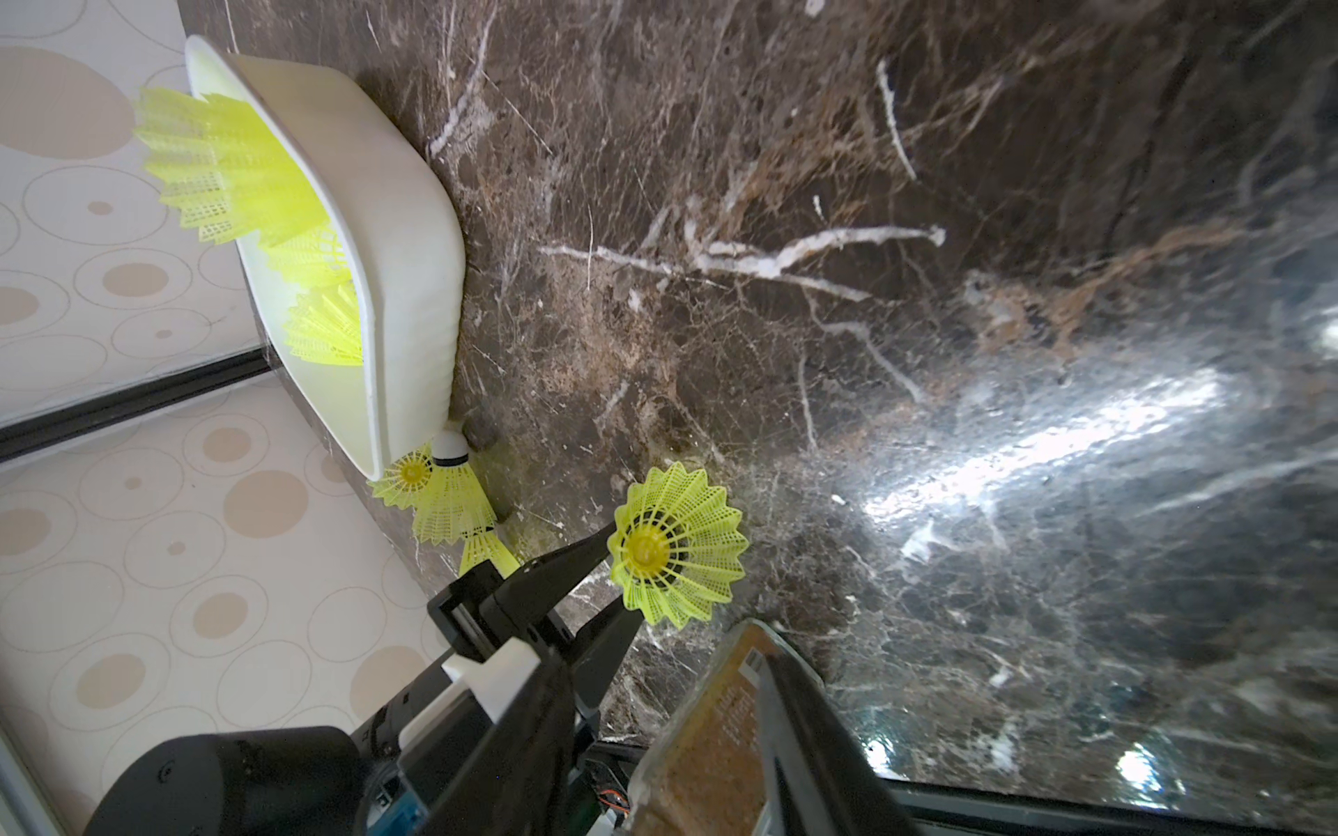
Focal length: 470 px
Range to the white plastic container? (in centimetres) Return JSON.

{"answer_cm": 22.5}

